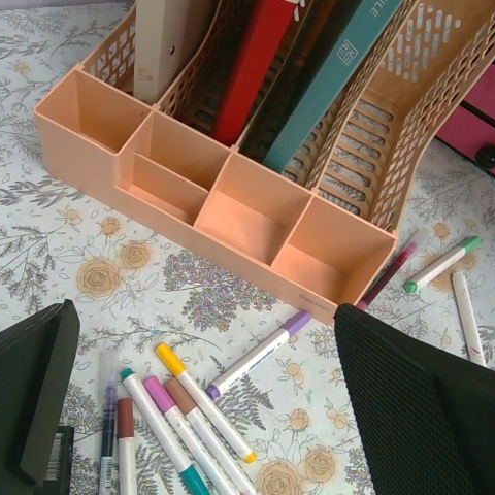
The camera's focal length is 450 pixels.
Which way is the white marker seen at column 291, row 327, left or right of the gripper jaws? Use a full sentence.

To bring the tool in line with the white marker seen at column 291, row 327, nudge it right.

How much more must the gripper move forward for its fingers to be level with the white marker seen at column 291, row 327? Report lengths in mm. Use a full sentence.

The forward offset of the white marker seen at column 291, row 327 from the gripper's fingertips along the tool axis is 132 mm.

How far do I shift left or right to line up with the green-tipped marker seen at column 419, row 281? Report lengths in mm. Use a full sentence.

The off-center distance of the green-tipped marker seen at column 419, row 281 from the gripper centerline is 221 mm right.

